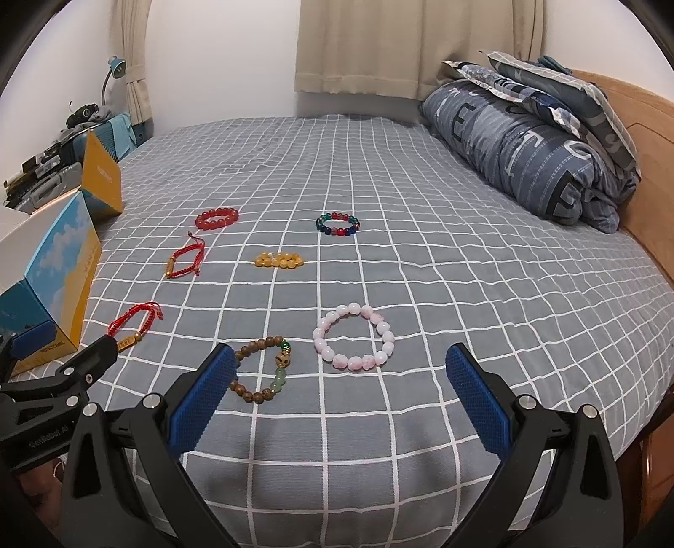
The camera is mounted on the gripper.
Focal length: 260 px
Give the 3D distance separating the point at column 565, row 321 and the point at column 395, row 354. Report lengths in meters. 0.243
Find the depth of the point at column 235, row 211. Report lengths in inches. 15.8
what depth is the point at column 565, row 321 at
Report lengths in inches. 9.5
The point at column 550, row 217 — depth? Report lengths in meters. 0.472
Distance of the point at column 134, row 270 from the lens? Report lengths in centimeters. 27.5
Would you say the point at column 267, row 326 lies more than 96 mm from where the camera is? yes
